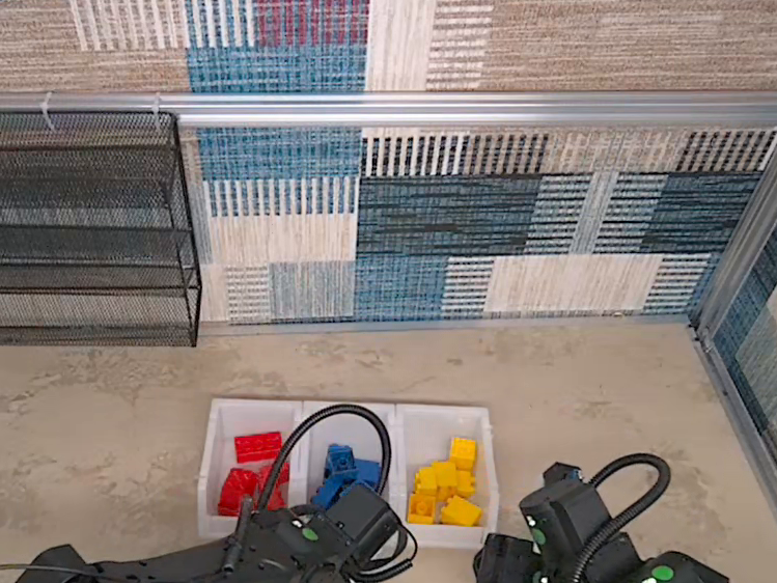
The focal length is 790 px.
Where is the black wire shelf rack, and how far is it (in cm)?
(37, 228), 111.8 cm
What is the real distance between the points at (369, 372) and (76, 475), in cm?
44.6
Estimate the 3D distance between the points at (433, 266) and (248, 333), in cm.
30.5
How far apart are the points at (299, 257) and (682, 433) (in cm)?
60.2
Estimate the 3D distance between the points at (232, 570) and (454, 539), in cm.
45.9
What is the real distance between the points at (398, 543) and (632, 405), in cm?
55.0
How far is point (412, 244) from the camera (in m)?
1.158
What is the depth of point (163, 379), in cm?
117.1
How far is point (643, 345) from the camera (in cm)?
122.1
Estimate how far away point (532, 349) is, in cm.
120.4
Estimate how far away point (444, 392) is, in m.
1.161
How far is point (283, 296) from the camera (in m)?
1.228
